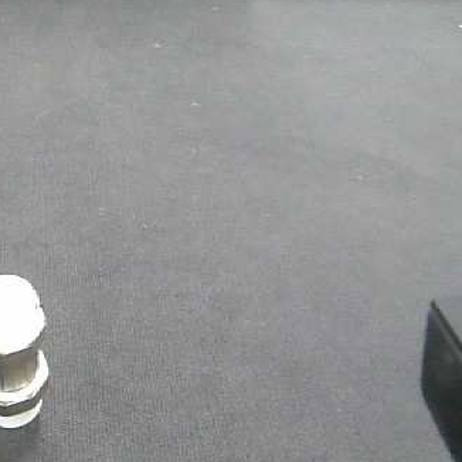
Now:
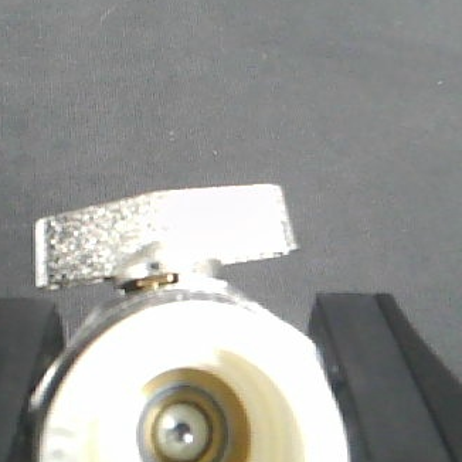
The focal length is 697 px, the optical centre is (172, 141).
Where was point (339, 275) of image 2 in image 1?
[271, 337]
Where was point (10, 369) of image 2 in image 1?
on the gripper
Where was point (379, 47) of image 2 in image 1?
[301, 148]
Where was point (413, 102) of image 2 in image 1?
[336, 192]
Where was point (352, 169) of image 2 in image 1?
[281, 244]
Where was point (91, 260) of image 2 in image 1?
moved
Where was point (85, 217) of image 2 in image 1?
moved
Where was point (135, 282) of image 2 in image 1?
moved
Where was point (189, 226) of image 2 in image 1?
moved
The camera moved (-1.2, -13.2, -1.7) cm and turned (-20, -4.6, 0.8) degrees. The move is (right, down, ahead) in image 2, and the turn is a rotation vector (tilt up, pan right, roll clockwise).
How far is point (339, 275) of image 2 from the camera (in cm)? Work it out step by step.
Same point in image 1: (271, 337)
Lens distortion: small
Corrected for the turn = (271, 337) rotated by (20, 4.6, -0.8) degrees = (326, 88)
Disparity in y = 88 - 275 = -187 px
Pixels from centre = 88 - 141 = -53 px
Depth = (focal length * move down - pixels from centre * move ahead) / disparity = (697 * (-13.2) - (-53) * (-1.7)) / (-187) = (-9200.4 - 90.1) / (-187) = -9290.5 / (-187) = 49.7 cm
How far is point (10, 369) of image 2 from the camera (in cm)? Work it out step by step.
Same point in image 1: it moves with the camera, so can't triangulate
Estimated depth ≈ 9.9 cm
